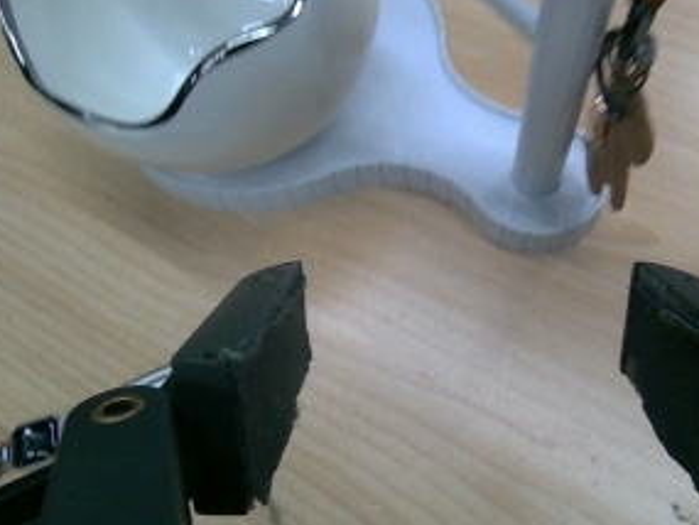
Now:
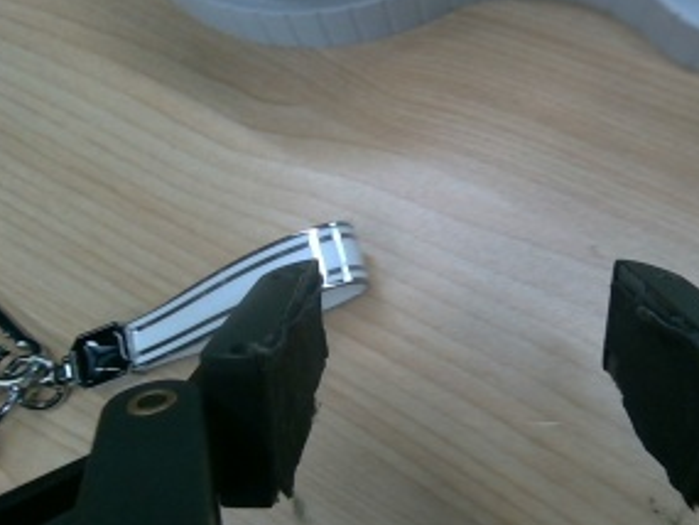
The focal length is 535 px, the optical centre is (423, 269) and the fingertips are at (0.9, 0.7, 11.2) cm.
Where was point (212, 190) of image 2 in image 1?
[145, 314]
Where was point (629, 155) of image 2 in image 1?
[454, 307]
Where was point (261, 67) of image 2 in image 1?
[197, 224]
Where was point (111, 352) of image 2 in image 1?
[43, 439]
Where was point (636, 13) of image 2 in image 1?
[465, 206]
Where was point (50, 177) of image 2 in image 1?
[18, 296]
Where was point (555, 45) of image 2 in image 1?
[410, 223]
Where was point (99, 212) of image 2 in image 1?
[53, 325]
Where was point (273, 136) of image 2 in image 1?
[199, 275]
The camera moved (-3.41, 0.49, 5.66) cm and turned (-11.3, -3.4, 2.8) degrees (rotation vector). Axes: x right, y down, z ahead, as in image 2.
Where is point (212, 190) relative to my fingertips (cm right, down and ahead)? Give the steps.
In image 1: (145, 314)
Lens distortion: small
Without the rotation = (145, 314) rotated by (11.3, 3.4, -2.8) degrees = (184, 221)
Parallax in y = 221 - 190 = 31 px
Pixels from centre = 221 - 269 = -48 px
Depth = (focal length * move down - pixels from centre * move ahead) / parallax = (535 * 0.49 - (-48) * 5.66) / 31 = (262.15 - (-271.68)) / 31 = 533.83 / 31 = 17.2 cm
Right of the camera = (x - centre x) * depth / focal length = (212 - 423) * 17.2 / 535 = -6.8 cm
Down from the camera = (y - centre y) * depth / focal length = (190 - 269) * 17.2 / 535 = -2.5 cm
From the fingertips = (right, down, depth) - fingertips = (-6.8, -2.5, 17.2) - (0.9, 0.7, 11.2) = (-7.7, -3.2, 6.0) cm
Between the fingers? no
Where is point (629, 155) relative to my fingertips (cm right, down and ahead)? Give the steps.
In image 1: (454, 307)
Lens distortion: small
Without the rotation = (454, 307) rotated by (11.3, 3.4, -2.8) degrees = (486, 199)
Parallax in x = 486 - 629 = -143 px
Pixels from centre = 486 - 423 = 63 px
Depth = (focal length * move right - pixels from centre * move ahead) / parallax = (535 * (-3.41) - 63 * 5.66) / (-143) = (-1824.35 - 356.58) / (-143) = -2180.93 / (-143) = 15.3 cm
Right of the camera = (x - centre x) * depth / focal length = (629 - 423) * 15.3 / 535 = 5.9 cm
Down from the camera = (y - centre y) * depth / focal length = (155 - 269) * 15.3 / 535 = -3.3 cm
From the fingertips = (right, down, depth) - fingertips = (5.9, -3.3, 15.3) - (0.9, 0.7, 11.2) = (5.0, -4.0, 4.1) cm
Between the fingers? no
